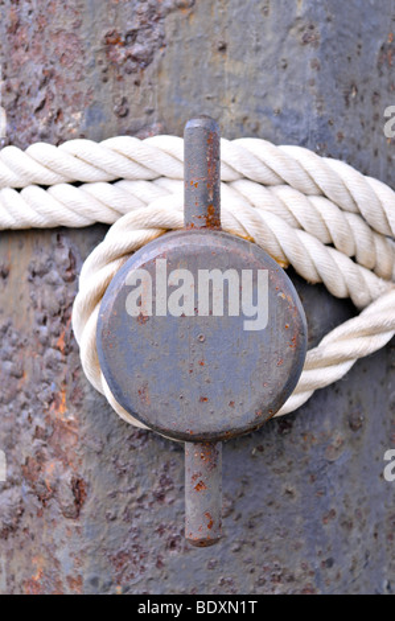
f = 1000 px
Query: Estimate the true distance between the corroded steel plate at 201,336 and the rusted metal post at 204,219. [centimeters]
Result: 9.9
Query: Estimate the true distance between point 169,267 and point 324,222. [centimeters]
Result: 20.6
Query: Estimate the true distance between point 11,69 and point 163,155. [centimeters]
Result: 22.0
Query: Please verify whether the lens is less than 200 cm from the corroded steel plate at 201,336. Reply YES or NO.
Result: YES
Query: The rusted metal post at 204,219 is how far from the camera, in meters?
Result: 0.849
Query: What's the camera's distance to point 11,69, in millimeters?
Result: 1058
